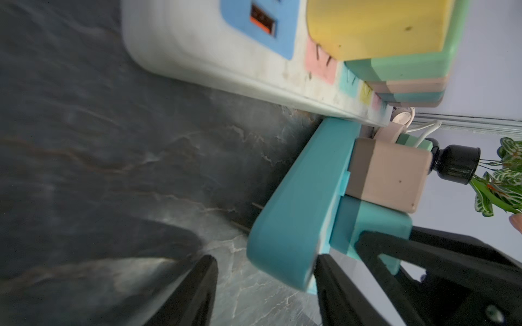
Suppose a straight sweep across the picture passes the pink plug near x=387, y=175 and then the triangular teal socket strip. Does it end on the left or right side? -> left
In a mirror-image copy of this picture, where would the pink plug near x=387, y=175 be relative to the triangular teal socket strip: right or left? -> left
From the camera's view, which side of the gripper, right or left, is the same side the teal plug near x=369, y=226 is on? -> right
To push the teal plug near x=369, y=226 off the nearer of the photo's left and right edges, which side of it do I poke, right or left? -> left
